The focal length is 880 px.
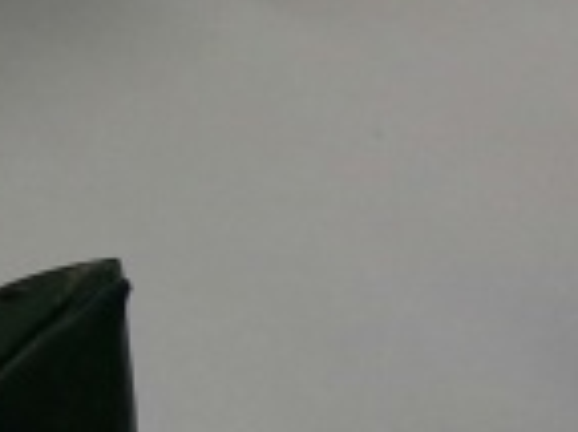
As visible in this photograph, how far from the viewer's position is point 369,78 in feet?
0.917

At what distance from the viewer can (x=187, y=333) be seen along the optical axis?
0.230 meters

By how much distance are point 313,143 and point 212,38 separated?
7.4 centimetres

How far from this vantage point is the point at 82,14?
0.352m

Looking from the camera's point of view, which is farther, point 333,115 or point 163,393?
point 333,115

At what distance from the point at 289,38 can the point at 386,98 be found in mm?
53

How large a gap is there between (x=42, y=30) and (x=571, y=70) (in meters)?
0.200

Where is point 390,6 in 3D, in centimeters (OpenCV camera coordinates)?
(3.6, -7.3, 30.5)

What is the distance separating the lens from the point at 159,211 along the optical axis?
264mm

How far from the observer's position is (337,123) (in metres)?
0.268

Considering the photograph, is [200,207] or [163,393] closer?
[163,393]

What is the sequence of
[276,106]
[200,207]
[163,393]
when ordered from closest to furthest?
[163,393] → [200,207] → [276,106]

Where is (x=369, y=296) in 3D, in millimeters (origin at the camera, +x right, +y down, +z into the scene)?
(21, 20, 220)

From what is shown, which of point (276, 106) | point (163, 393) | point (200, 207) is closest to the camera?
point (163, 393)

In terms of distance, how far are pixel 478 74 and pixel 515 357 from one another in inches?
4.12

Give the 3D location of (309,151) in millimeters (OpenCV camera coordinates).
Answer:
(7, -19, 263)

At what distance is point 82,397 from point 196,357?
142 mm

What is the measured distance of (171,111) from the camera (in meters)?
0.296

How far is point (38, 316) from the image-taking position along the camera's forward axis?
3.17 inches

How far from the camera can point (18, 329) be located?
79 millimetres

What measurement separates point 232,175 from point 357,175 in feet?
0.125

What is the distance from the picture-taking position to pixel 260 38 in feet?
1.019
